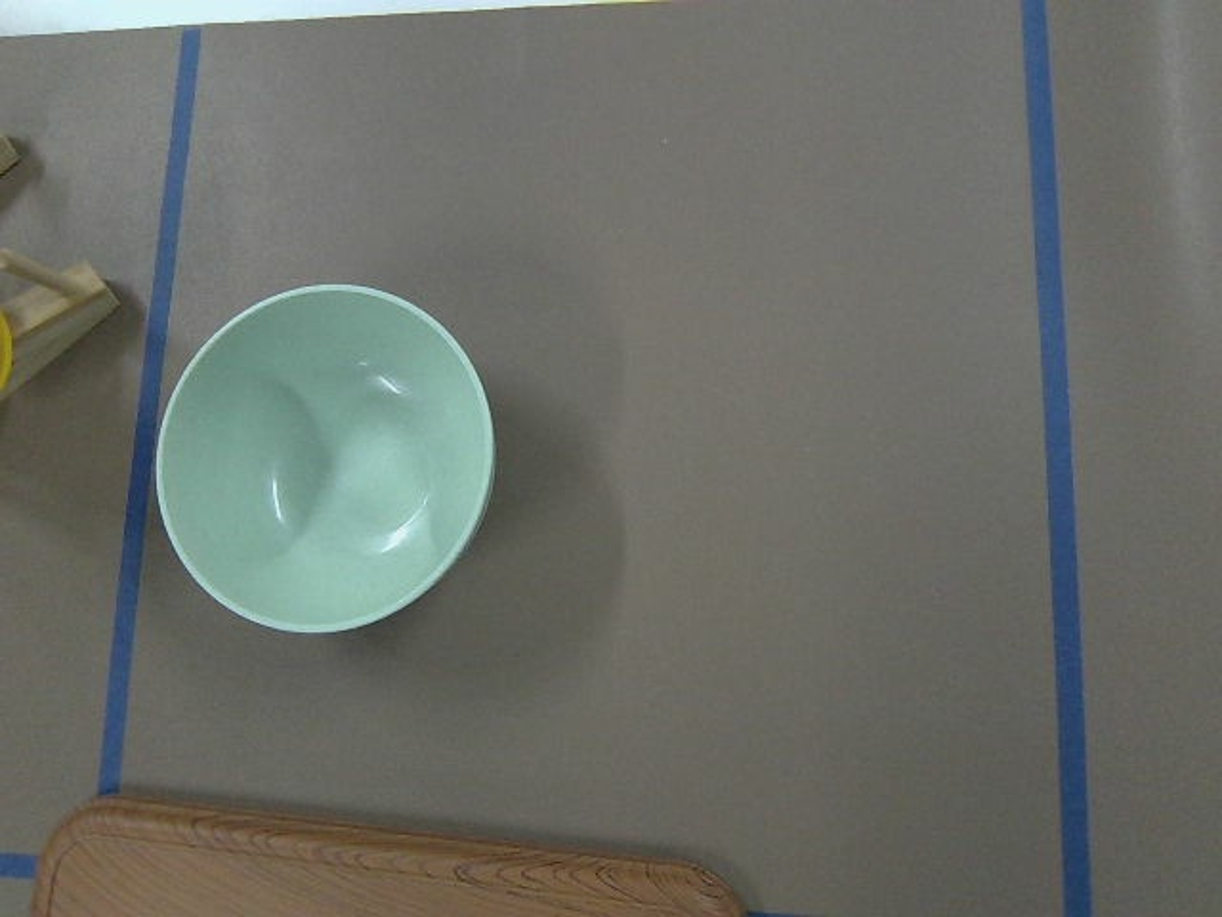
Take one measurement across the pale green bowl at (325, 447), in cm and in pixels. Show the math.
True size ≈ 13.4 cm
Edge pixels: (199, 583), (447, 335)
Size in the image = √((447 − 199)² + (583 − 335)²) = 351 px
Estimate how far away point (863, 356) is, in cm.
37.8
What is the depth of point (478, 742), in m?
0.371
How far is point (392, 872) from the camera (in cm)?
35.4
